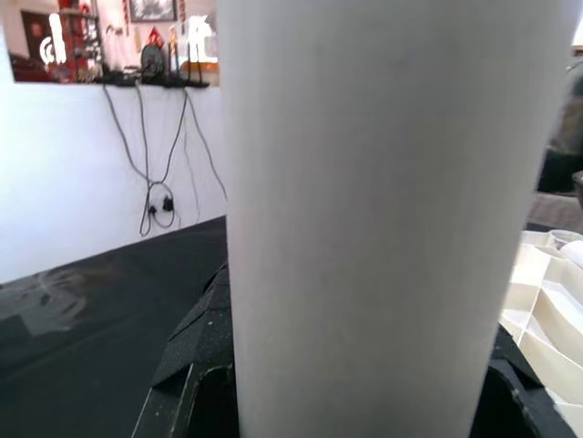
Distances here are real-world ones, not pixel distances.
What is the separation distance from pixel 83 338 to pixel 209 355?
31.8 cm

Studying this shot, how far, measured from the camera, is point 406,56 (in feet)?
0.14

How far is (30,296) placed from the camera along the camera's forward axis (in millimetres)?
370

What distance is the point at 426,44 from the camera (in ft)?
0.13

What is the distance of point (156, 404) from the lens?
0.06 meters

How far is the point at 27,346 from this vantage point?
30.8 cm

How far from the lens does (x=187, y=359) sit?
0.203 ft

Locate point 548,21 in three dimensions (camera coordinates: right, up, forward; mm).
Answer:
(27, 21, 39)

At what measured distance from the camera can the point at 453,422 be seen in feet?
0.19

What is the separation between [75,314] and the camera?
348 millimetres

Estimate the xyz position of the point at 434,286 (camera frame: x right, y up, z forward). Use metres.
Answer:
(0.019, -0.010, 0.051)

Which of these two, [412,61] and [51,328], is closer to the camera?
[412,61]

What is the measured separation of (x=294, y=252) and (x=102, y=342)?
1.086 feet

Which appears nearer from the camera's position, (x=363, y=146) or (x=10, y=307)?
(x=363, y=146)

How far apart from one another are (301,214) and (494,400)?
1.95 inches

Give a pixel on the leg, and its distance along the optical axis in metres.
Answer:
(391, 211), 0.047 metres

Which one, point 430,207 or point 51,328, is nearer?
point 430,207

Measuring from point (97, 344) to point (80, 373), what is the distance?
0.106ft
